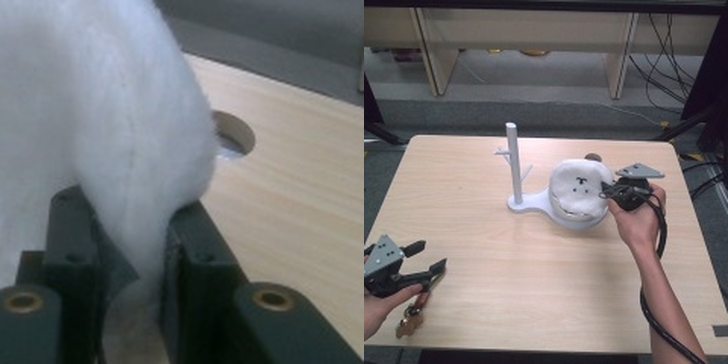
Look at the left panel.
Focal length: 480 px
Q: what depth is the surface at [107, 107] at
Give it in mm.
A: 85
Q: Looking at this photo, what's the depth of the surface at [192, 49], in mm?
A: 1608
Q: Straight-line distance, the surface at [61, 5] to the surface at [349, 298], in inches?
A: 9.1
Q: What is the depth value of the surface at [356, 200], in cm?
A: 32.3
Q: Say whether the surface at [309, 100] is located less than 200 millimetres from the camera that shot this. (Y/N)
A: N
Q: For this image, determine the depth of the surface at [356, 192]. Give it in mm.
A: 328
